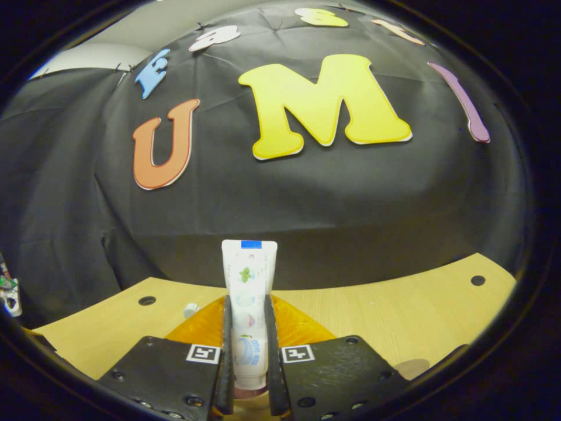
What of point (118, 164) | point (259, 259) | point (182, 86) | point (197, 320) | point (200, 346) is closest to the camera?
point (200, 346)

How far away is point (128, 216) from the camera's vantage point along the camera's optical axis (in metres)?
0.461

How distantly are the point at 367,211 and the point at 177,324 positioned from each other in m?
0.442

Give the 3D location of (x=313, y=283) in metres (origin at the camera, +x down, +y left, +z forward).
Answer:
(0.178, -0.076, 0.375)

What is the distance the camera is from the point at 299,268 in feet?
1.223

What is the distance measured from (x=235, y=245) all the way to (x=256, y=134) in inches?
13.21

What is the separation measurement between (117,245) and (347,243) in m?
0.742

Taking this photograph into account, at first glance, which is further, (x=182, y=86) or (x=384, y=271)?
(x=182, y=86)

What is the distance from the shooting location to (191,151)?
1.328ft

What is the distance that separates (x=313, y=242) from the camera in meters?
0.359

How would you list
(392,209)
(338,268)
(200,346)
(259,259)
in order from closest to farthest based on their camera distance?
(200,346) < (259,259) < (392,209) < (338,268)

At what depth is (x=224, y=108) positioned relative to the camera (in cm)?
39.5

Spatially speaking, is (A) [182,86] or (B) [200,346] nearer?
(B) [200,346]

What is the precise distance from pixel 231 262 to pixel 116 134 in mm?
787

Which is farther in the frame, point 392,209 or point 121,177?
point 121,177

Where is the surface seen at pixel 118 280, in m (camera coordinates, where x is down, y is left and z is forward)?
(0.311, 0.616, 0.473)

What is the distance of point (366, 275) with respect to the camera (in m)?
0.352

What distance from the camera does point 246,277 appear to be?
0.136 metres

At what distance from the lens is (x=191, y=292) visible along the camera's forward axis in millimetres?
388

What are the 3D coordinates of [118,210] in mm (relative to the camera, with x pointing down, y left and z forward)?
(-7, 555, 470)

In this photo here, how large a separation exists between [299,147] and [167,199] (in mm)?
355

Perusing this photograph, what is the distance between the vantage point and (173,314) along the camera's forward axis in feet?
0.940

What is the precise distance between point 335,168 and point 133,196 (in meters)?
0.580
